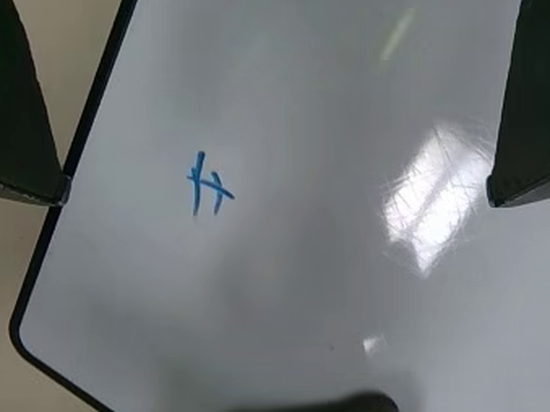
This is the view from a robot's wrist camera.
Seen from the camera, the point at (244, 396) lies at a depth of 234 millimetres.
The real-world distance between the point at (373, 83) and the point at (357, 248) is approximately 51 millimetres.
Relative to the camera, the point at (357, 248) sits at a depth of 199 millimetres.
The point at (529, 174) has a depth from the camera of 84 millimetres.
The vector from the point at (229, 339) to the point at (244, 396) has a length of 24 millimetres.
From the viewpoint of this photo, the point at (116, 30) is 207 millimetres away.
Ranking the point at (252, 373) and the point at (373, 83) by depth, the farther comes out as the point at (252, 373).
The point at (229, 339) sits 229 millimetres from the camera.
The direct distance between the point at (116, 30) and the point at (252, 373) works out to 125 millimetres.
